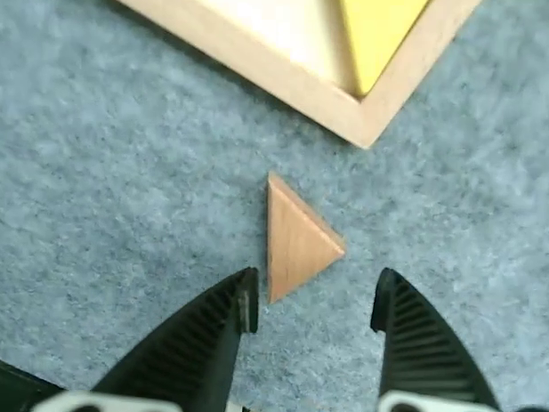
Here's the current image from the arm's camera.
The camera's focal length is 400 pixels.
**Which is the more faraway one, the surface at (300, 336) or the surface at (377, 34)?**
the surface at (300, 336)

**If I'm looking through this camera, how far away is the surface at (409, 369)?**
8.2 cm

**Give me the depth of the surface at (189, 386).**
8.1 cm

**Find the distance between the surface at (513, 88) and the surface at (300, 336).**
11.0 cm

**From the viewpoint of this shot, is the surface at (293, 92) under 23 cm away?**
yep

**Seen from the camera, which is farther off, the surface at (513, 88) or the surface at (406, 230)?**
the surface at (406, 230)

